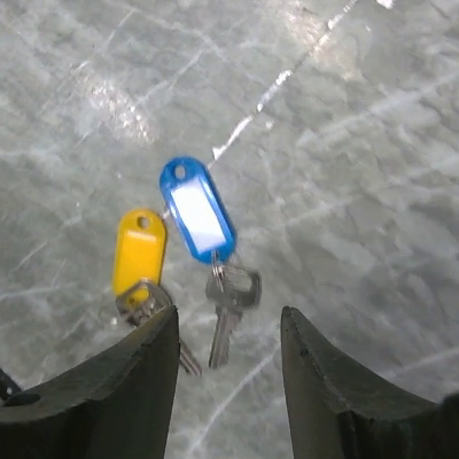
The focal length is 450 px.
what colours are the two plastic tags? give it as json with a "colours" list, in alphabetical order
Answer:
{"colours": ["blue", "yellow"]}
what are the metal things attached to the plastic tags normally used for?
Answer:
they're used for opening and closing locks.
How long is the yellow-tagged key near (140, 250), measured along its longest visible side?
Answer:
My estimate is 1.4 inches.
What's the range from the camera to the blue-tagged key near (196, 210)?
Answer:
Roughly 7.7 inches from the viewpoint.
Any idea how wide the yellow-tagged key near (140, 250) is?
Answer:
About 0.9 inches, judging by the image.
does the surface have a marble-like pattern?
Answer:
yes, it does
